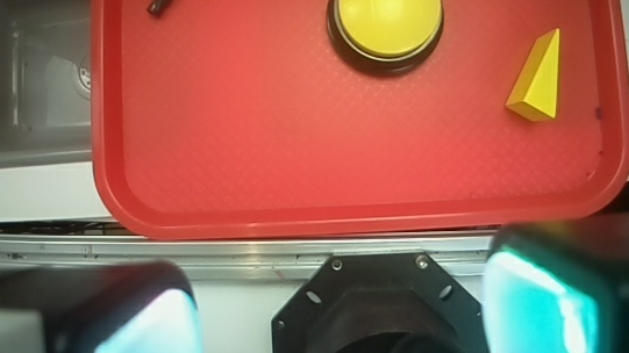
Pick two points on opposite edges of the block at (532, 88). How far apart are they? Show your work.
True span ~ 6.5 cm
Edges: (530, 120), (538, 37)
Apparent span = sqrt((538 - 530)**2 + (120 - 37)**2) = 83 px
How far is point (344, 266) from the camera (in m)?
0.27
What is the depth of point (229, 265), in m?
0.29
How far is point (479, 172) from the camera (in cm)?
29.5
